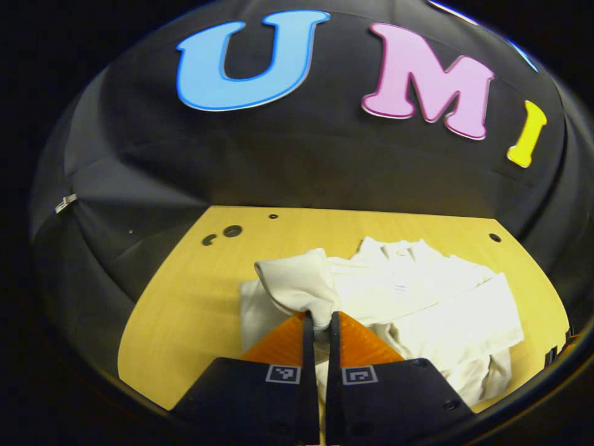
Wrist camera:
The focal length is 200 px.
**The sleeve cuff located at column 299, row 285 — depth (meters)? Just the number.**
0.168

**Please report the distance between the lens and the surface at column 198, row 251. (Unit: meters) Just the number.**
0.463

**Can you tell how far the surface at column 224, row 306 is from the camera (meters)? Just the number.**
0.316

